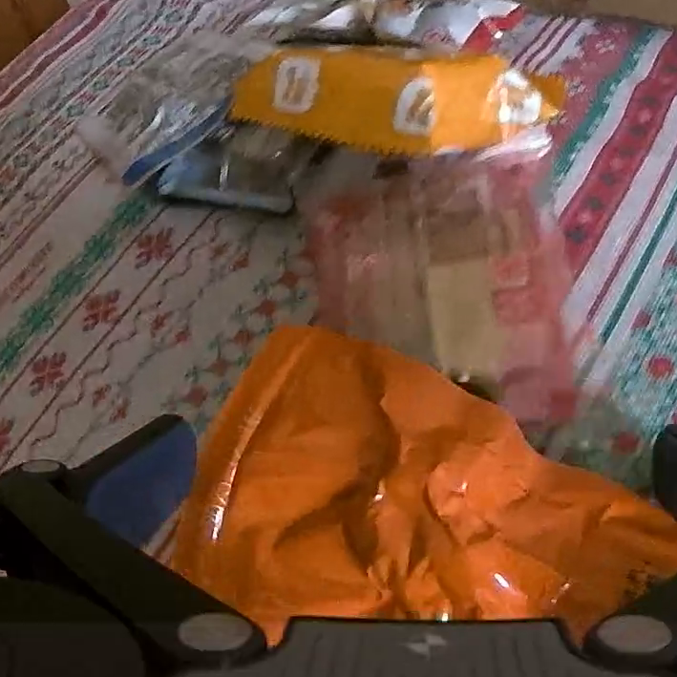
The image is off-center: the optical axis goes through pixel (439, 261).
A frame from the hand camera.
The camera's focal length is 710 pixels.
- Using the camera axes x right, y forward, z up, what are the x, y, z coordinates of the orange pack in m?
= (-0.008, 0.168, 0.039)
